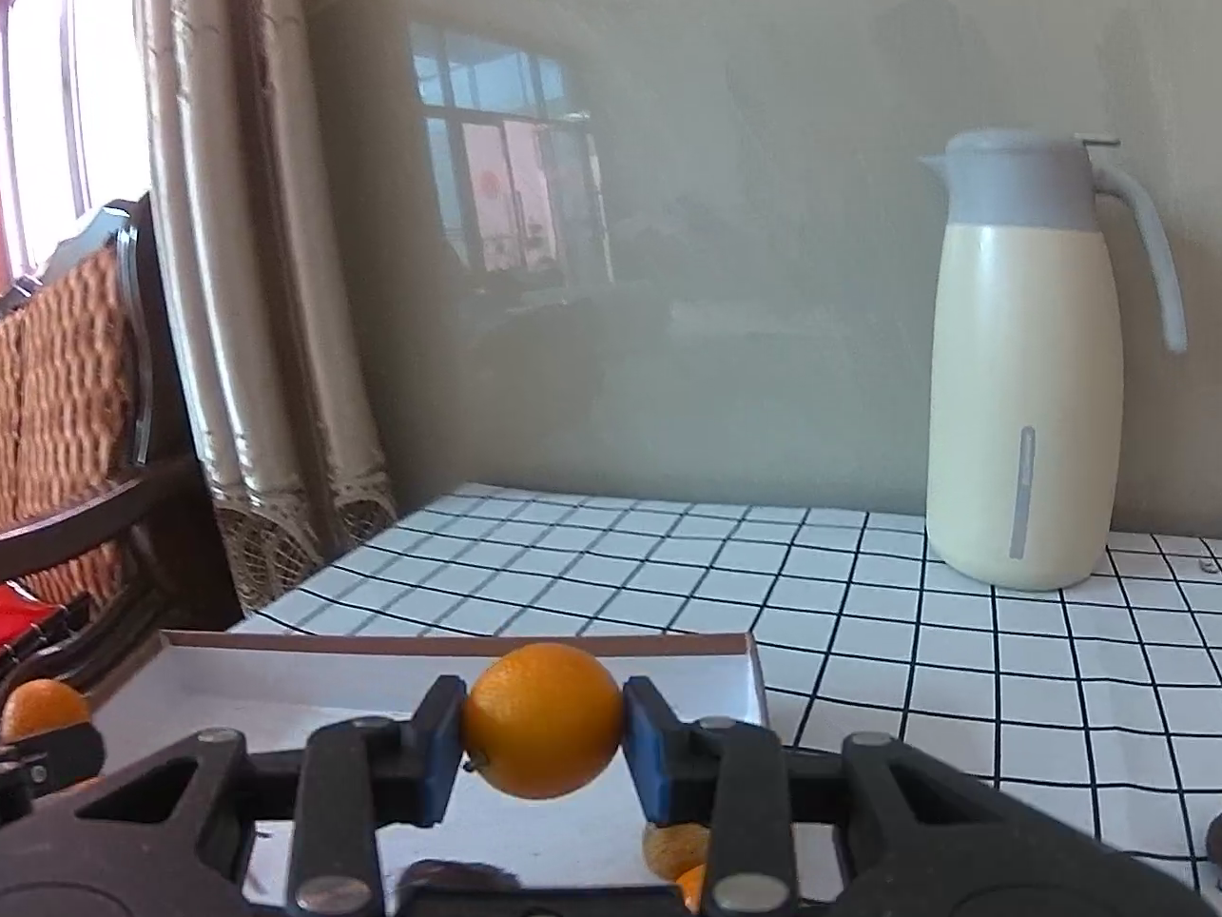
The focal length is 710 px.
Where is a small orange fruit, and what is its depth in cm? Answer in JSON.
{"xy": [543, 721], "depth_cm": 12.0}
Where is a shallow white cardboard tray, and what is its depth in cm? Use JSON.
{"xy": [268, 687], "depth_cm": 36.1}
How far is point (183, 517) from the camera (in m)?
0.718
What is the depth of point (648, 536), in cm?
51.4
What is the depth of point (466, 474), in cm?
69.6
